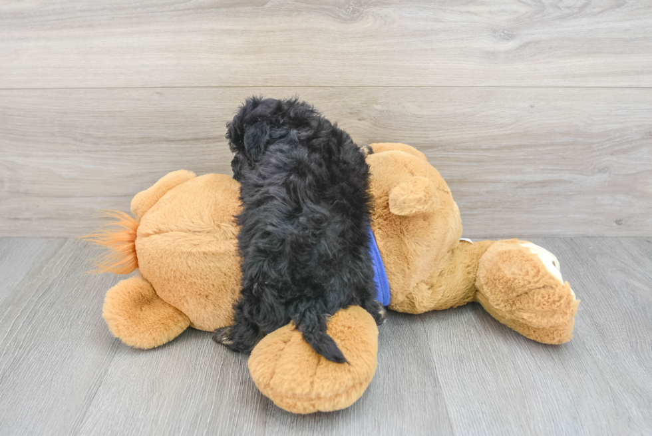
The tan teddy bear at [405, 247] is how far from the camera?
A: 2915 mm B: 1328 mm C: 605 mm D: 6399 mm
C: 605 mm

60 mm: is the black puppy at [299, 225] wider than that?
A: Yes B: No
A: Yes

Give an estimate of the overall length of the tan teddy bear at [405, 247].
A: 536 mm B: 1089 mm C: 764 mm
A: 536 mm

distance the tan teddy bear at [405, 247] and the black puppy at [299, 225]
A: 135 mm B: 517 mm C: 331 mm D: 211 mm
A: 135 mm

How long is the black puppy at [299, 225] from one end to the other?
A: 266 mm B: 512 mm
A: 266 mm

